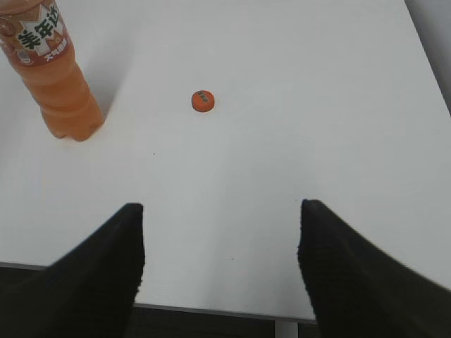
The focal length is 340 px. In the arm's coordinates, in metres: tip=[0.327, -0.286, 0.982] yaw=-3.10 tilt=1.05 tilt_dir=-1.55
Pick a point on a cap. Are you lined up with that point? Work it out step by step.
Cap: pixel (202, 100)
Spot straight below the gripper: (210, 334)
Error right in the picture ≈ -0.014 m
Error up in the picture ≈ 0.268 m
Picture right, in the arm's axes = (cos(yaw), sin(yaw)) = (cos(-3.10), sin(-3.10)) = (-0.999, -0.042)
Picture up, in the arm's axes = (-sin(yaw), cos(yaw)) = (0.042, -0.999)
Move = error right × picture right + error up × picture up = -0.014 × (-0.999, -0.042) + 0.268 × (0.042, -0.999) = (0.025, -0.267) m
New position = tip + move = (0.327, -0.286) + (0.025, -0.267) = (0.352, -0.553) m
Length of the move = √(0.025² + (-0.267)²) = 0.268 m
Lined up (within 0.02 m)? 0.268 ≥ 0.02, so no
